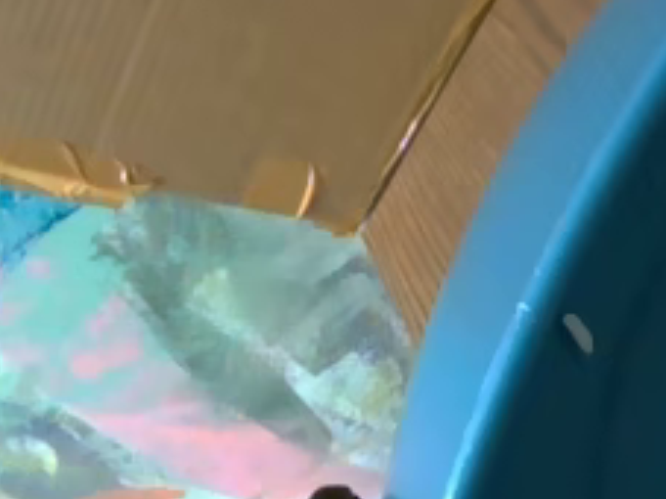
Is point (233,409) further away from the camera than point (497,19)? Yes
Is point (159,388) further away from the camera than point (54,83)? Yes
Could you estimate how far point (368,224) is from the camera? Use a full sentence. Point (368,224) appears at a camera distance of 629 mm.
